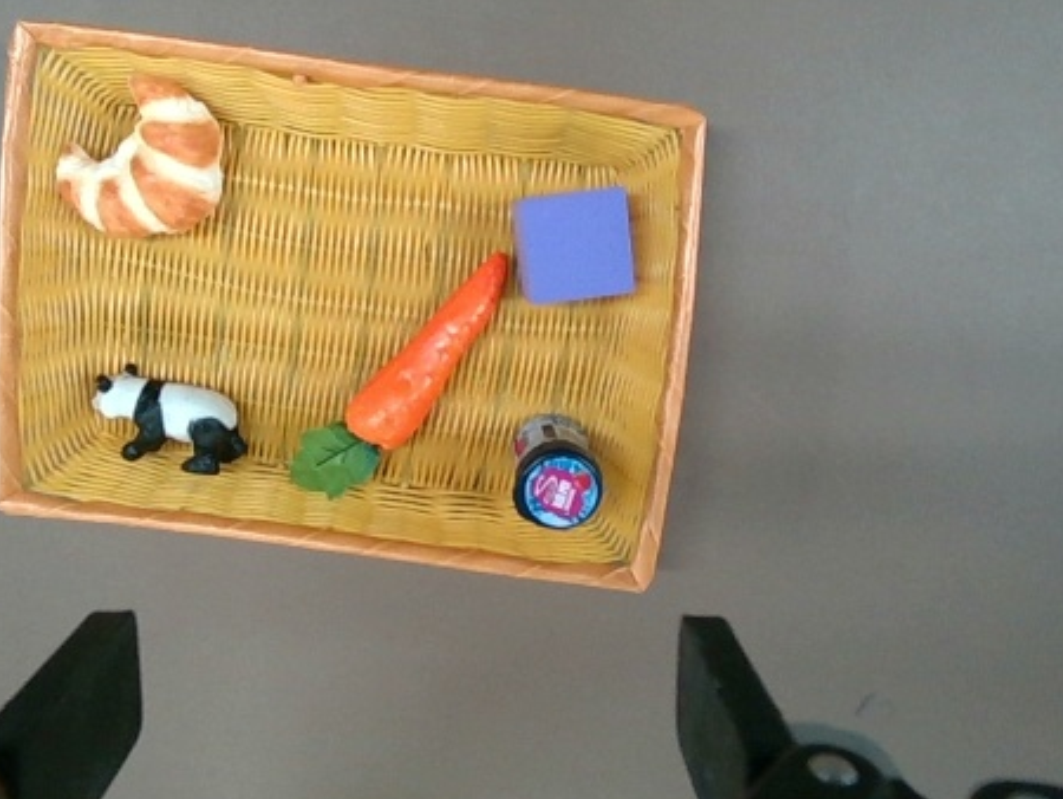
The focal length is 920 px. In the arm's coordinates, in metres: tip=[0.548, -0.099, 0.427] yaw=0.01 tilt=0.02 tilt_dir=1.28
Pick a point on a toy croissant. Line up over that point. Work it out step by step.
Toy croissant: at (157, 185)
Where the gripper would land: (447, 379)
Error right in the picture ~ -0.165 m
Error up in the picture ~ 0.118 m
Picture right, in the arm's axes = (cos(yaw), sin(yaw)) = (cos(0.01), sin(0.01)) = (1.000, 0.010)
Picture up, in the arm's axes = (-sin(yaw), cos(yaw)) = (-0.010, 1.000)
Move = error right * picture right + error up * picture up = -0.165 * (1.000, 0.010) + 0.118 * (-0.010, 1.000) = (-0.166, 0.116) m
New position = tip + move = (0.548, -0.099) + (-0.166, 0.116) = (0.382, 0.017) m
Length of the move = sqrt((-0.166)**2 + 0.116**2) = 0.203 m
Lined up to begin with (within 0.02 m)? 0.203 >= 0.02, so no
